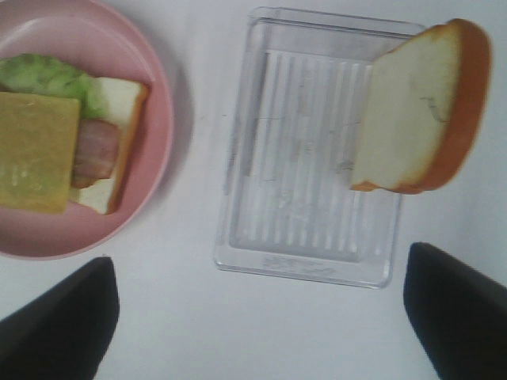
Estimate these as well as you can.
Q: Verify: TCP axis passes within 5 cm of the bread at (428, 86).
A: no
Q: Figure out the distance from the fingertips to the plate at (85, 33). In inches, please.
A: The gap from the gripper tips to the plate at (85, 33) is around 11.4 in.
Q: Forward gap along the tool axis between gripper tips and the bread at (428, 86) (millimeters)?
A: Depth-wise, along the approach, the bread at (428, 86) lies in front of the fingers by 128 mm.
